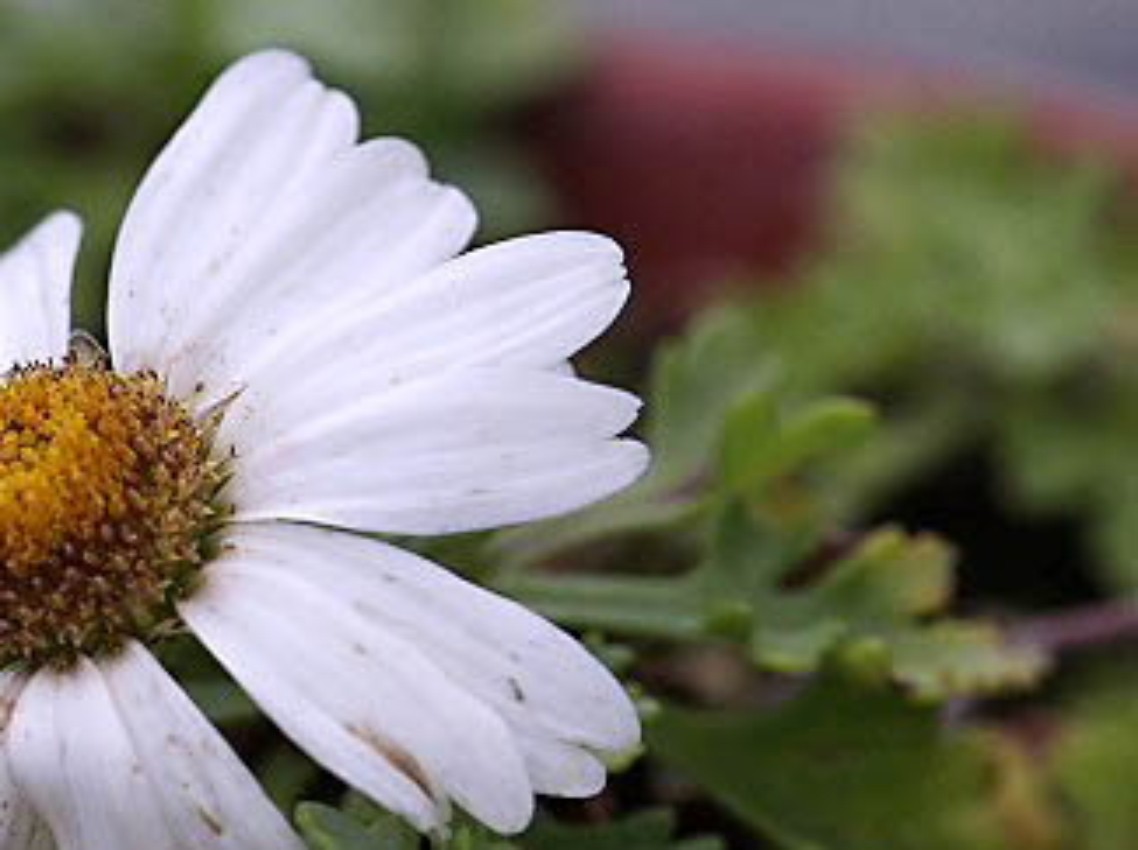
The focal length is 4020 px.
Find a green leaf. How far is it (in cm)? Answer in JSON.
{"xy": [870, 809], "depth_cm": 27.3}
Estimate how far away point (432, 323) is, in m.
0.23
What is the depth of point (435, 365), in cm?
23.3
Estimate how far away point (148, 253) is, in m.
0.25
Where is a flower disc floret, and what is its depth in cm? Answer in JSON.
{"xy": [61, 512], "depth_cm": 23.8}
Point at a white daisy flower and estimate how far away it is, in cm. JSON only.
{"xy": [127, 547], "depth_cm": 23.8}
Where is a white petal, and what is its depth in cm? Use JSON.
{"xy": [474, 648], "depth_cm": 22.6}
